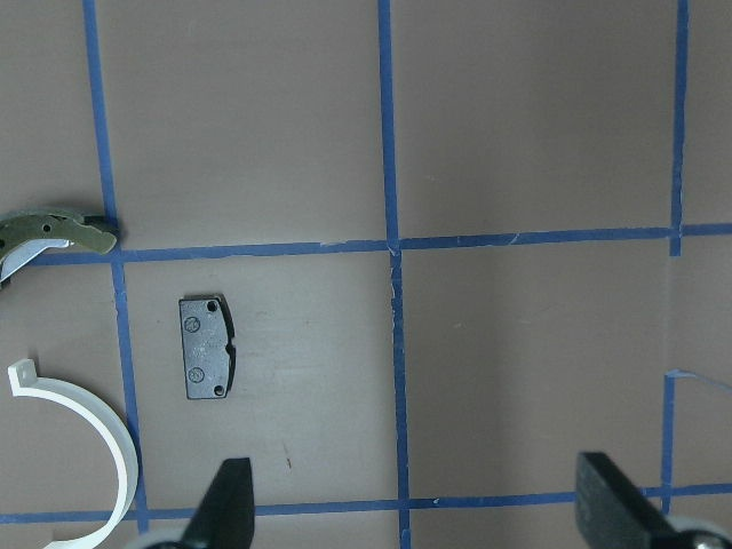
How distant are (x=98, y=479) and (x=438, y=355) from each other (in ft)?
1.083

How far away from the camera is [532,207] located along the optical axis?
45.3 centimetres

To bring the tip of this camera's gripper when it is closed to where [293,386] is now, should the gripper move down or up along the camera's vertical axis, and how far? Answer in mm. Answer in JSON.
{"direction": "down", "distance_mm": 40}

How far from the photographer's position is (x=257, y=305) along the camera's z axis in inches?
18.26

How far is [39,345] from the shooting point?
468 millimetres

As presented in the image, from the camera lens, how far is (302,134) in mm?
445

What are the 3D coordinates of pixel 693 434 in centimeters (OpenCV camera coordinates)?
(29.5, 14.3, 48.0)

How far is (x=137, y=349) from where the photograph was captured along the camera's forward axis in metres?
0.469

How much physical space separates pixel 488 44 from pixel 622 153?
0.145 meters

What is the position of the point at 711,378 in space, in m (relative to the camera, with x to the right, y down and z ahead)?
(0.307, 0.091, 0.473)

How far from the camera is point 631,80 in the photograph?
440mm

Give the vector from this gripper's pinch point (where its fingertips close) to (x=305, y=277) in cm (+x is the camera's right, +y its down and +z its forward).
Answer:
(-6.7, -5.7, 30.0)

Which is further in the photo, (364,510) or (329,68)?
(364,510)

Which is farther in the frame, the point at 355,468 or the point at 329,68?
the point at 355,468

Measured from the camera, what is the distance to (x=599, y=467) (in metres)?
0.134

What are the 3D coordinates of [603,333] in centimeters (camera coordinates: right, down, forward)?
(20.7, 5.0, 46.8)

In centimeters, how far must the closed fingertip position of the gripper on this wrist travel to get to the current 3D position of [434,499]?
36.3

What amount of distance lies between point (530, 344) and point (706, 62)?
0.277 metres

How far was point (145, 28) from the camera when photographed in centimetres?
43.3

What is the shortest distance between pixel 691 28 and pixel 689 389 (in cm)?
30.9

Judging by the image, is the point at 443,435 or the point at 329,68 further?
the point at 443,435

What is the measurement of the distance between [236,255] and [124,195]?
0.351ft

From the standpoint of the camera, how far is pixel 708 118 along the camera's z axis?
0.444m

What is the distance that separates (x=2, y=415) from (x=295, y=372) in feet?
0.878

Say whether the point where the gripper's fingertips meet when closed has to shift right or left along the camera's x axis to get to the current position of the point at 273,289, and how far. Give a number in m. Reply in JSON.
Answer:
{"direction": "left", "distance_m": 0.095}
